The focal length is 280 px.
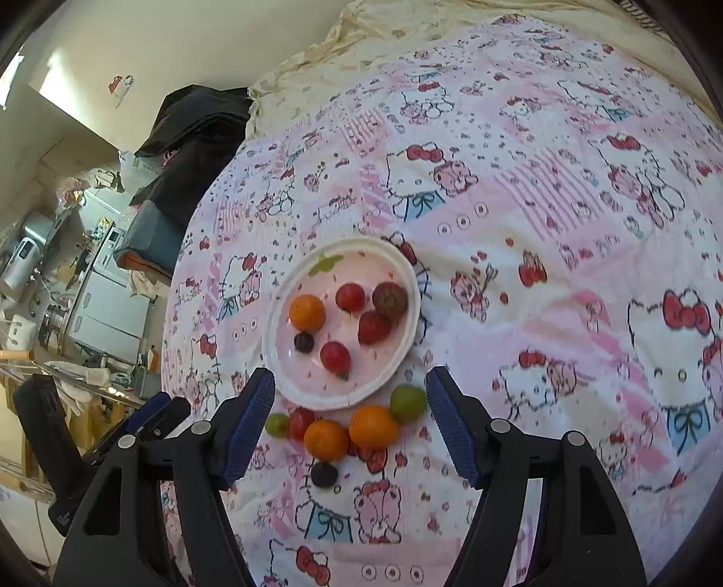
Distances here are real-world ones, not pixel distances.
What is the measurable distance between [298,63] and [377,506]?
5.086 ft

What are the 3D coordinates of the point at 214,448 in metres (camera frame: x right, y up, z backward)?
(-0.041, -0.045, -0.068)

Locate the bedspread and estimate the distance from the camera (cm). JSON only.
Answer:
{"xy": [565, 216], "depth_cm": 18.7}

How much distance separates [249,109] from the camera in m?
1.033

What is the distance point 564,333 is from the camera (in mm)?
168

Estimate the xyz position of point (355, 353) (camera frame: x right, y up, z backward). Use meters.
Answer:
(0.006, -0.056, -0.289)

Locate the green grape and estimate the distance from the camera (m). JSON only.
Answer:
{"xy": [407, 402], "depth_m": 0.209}

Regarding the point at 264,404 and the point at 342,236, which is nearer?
the point at 264,404

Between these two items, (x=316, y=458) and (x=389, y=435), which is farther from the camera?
(x=316, y=458)

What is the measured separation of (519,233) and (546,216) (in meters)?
0.033

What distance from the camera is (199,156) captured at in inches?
31.64

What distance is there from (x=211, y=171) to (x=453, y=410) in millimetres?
1050

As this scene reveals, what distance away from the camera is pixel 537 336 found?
184 millimetres

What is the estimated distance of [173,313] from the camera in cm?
46.7

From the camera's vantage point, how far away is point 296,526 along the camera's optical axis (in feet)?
0.659

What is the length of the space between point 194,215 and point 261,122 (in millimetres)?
549

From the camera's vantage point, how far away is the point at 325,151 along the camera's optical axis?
468 mm

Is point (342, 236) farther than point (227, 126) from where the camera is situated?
No

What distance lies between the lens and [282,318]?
1.142 ft
